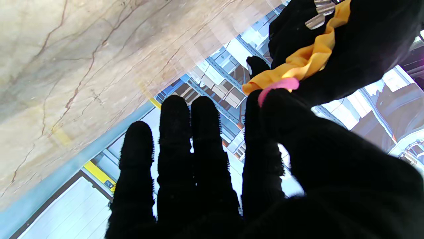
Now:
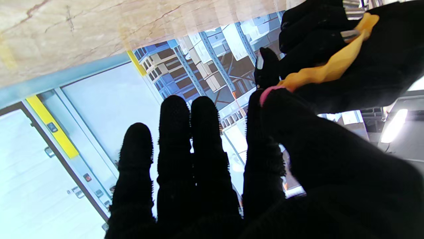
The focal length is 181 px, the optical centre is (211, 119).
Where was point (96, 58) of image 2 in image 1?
[126, 114]
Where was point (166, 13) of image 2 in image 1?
[170, 59]
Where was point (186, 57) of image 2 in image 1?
[200, 86]
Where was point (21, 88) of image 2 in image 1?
[78, 159]
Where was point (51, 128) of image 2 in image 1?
[108, 185]
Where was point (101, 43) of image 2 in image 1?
[127, 103]
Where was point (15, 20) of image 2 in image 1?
[59, 115]
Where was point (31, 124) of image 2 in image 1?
[93, 186]
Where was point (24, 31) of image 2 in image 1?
[67, 119]
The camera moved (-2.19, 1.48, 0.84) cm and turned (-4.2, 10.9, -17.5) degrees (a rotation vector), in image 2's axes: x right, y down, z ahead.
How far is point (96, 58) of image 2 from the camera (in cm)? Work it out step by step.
Same point in image 1: (126, 114)
Lens distortion: small
With the camera's turn undone = (126, 114) rotated by (4.2, -10.9, 17.5) degrees = (87, 65)
Parallax in x = 87 - 96 = -9 px, too small to triangulate
Depth: about 38.2 cm
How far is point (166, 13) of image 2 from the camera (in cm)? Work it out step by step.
Same point in image 1: (170, 59)
Lens distortion: small
With the camera's turn undone = (170, 59) rotated by (4.2, -10.9, 17.5) degrees = (155, 24)
Parallax in x = 155 - 166 = -11 px
Pixels from centre = 155 - 211 = -56 px
Depth = (focal length * move right - pixels from centre * move ahead) / parallax = (181 * (-2.19) - (-56) * 0.84) / (-11) = (-396.39 - (-47.04)) / (-11) = -349.35 / (-11) = 31.8 cm
